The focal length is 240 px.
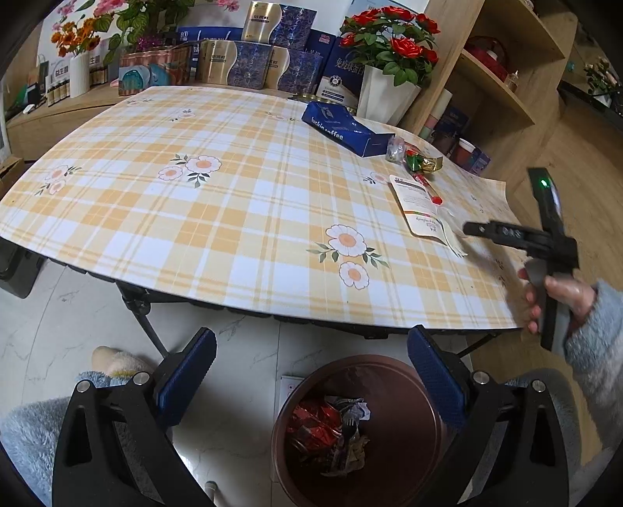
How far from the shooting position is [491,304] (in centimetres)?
23.2

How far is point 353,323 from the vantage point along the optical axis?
0.164m

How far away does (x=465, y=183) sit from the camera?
511mm

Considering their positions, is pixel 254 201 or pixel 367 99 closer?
pixel 254 201

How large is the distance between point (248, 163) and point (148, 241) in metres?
0.149

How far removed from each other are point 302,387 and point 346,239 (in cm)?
18.8

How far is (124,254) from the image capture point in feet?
0.450

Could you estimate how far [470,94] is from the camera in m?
0.680

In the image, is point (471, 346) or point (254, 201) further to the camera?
point (471, 346)

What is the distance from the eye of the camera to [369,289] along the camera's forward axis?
0.614ft

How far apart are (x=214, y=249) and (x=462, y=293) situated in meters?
0.250

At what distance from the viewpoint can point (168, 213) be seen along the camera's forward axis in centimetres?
17.4

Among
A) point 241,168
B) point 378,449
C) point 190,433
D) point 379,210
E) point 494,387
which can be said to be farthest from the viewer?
point 190,433

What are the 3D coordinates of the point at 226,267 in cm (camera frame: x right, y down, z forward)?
(-5.8, 0.6, 16.1)

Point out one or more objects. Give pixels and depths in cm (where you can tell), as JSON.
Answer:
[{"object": "crushed red can", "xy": [312, 423], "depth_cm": 33.0}, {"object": "brown bin", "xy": [422, 396]}]

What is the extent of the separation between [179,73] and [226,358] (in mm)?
848

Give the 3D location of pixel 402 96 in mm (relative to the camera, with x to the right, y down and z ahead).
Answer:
(256, -450, 518)

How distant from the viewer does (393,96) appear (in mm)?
521
